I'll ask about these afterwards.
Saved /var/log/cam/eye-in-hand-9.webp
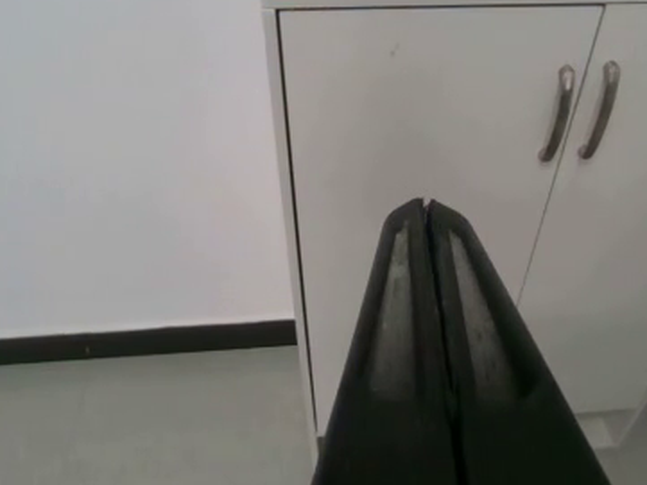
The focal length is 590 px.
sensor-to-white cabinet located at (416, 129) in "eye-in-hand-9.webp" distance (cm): 43.0
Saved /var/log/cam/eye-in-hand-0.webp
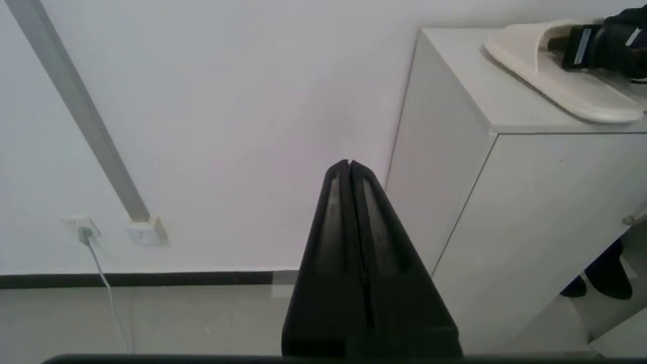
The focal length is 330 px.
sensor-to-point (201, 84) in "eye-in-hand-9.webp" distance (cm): 68.4
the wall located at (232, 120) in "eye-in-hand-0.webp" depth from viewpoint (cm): 54.9
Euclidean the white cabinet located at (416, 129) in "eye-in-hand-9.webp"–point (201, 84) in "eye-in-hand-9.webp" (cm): 34.2
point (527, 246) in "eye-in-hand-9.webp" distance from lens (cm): 53.8
